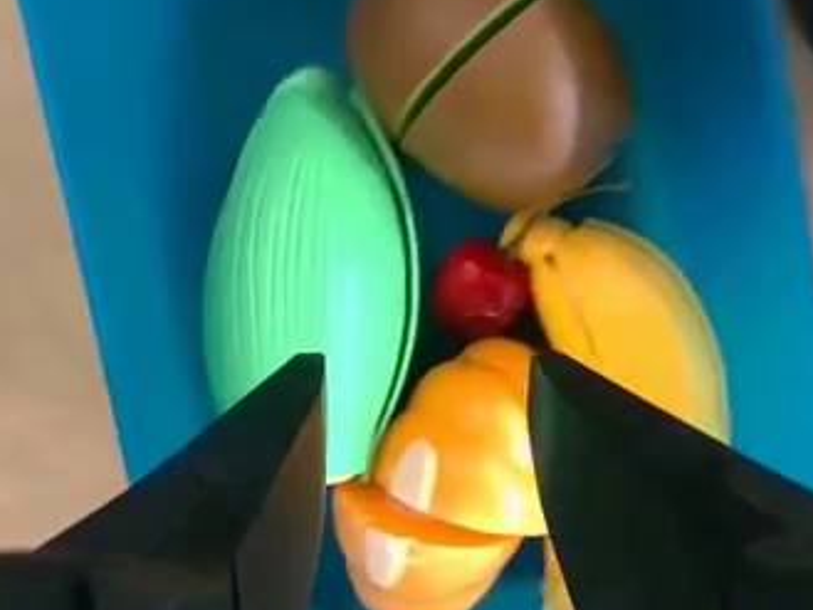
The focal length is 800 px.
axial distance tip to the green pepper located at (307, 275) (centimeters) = 5.6
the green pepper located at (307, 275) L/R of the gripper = left
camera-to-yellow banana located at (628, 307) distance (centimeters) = 16.9
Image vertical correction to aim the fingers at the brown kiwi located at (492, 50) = up
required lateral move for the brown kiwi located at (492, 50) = right
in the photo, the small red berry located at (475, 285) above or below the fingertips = above
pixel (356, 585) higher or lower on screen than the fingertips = lower
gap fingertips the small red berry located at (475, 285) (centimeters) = 7.7
